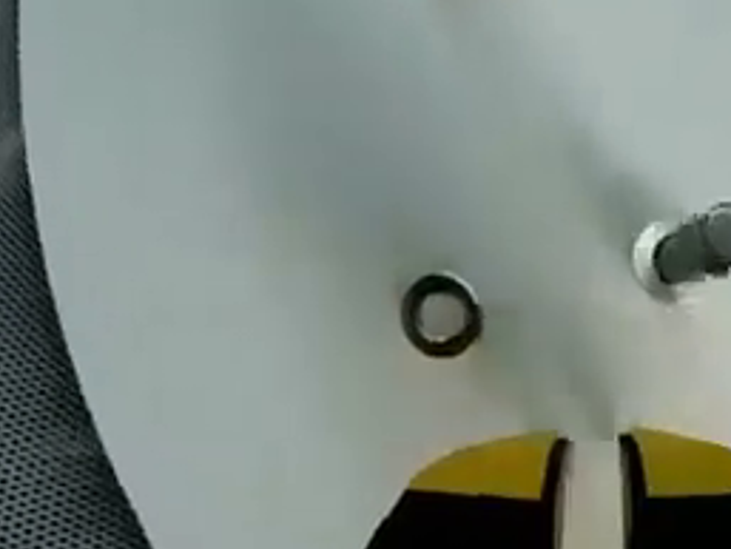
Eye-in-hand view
**Looking at this photo, what's the depth of the point at column 49, row 240?
a) 0.049 metres b) 0.025 metres c) 0.195 metres d) 0.098 metres**
c)

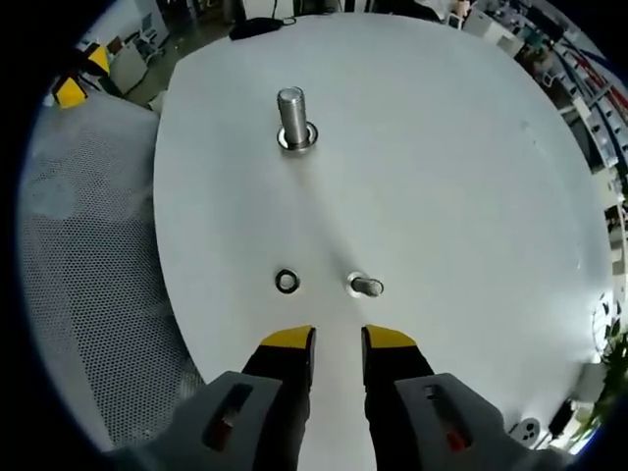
**Looking at this photo, what's the depth of the point at column 401, row 123?
a) 0.492 metres b) 0.313 metres c) 0.199 metres**
c)

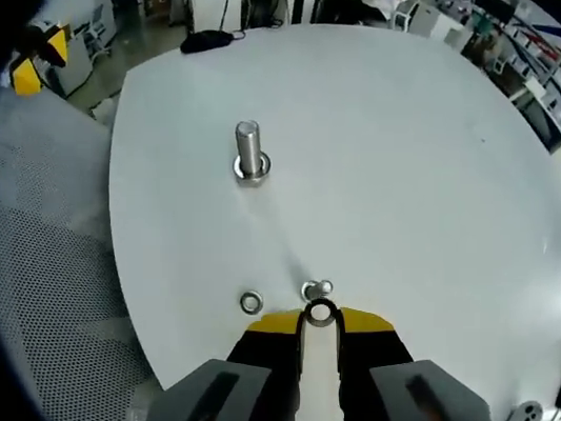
**Looking at this photo, what's the depth of the point at column 146, row 68?
a) 0.244 metres b) 0.341 metres**
b)

